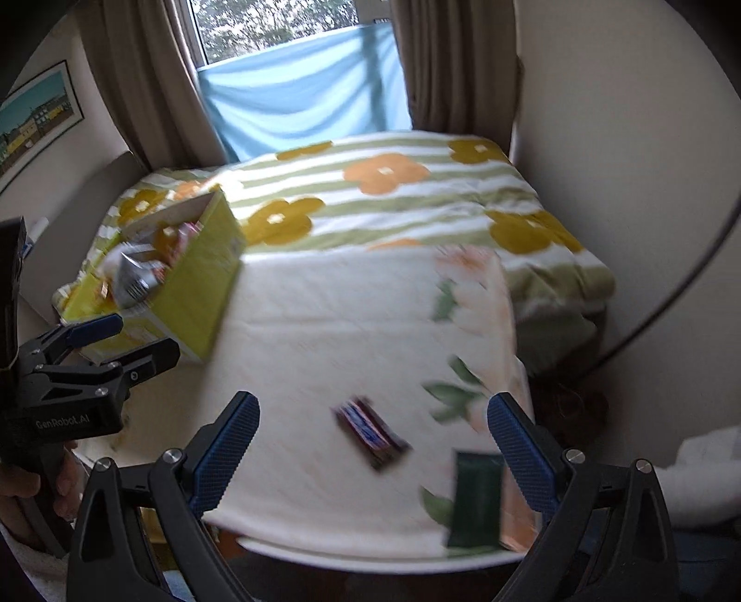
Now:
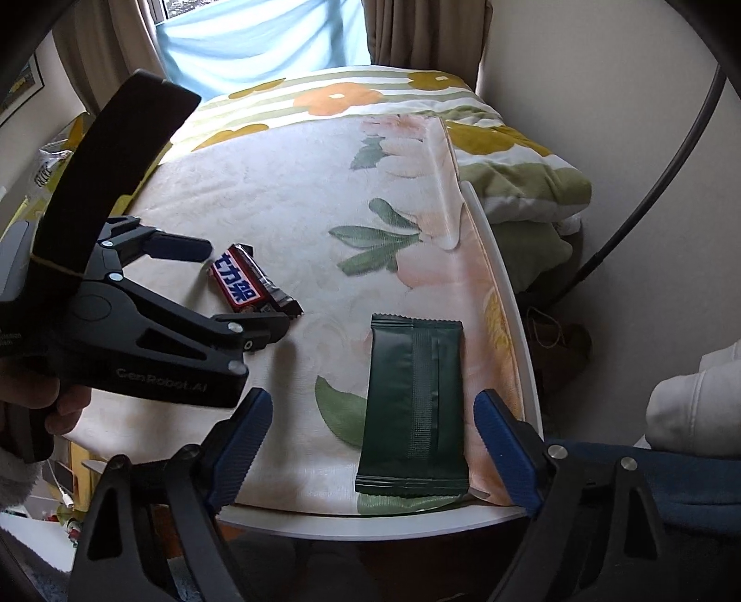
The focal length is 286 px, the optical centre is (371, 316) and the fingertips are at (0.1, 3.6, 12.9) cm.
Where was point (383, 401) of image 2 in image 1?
[463, 502]
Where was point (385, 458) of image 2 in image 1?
[461, 530]
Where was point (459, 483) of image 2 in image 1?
[498, 540]
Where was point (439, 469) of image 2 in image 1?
[488, 534]
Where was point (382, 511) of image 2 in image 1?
[458, 556]
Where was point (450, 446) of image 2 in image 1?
[495, 523]
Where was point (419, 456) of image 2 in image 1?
[479, 529]
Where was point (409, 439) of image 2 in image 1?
[475, 520]
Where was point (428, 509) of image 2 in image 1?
[481, 554]
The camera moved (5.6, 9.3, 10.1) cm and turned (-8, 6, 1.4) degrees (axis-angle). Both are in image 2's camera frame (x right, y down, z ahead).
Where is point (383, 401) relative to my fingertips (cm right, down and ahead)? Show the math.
In image 1: (463, 502)
Lens distortion: too large to triangulate
Depth ≈ 13.9 cm
Right of the camera = (x - centre x) * depth / focal length = (383 - 371) * 13.9 / 286 = 0.6 cm
Down from the camera = (y - centre y) * depth / focal length = (401 - 316) * 13.9 / 286 = 4.1 cm
Offset = (right, down, depth) - fingertips = (0.6, 4.1, 13.9) - (0.1, 3.6, 12.9) = (0.5, 0.5, 1.0) cm
Between the fingers? maybe
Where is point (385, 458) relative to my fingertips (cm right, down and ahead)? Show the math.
In image 1: (461, 530)
Lens distortion: too large to triangulate
Depth ≈ 12.5 cm
Right of the camera ≈ 0.7 cm
Down from the camera ≈ 6.8 cm
Offset = (right, down, depth) - fingertips = (0.7, 6.8, 12.5) - (0.1, 3.6, 12.9) = (0.6, 3.2, -0.4) cm
Between the fingers? no
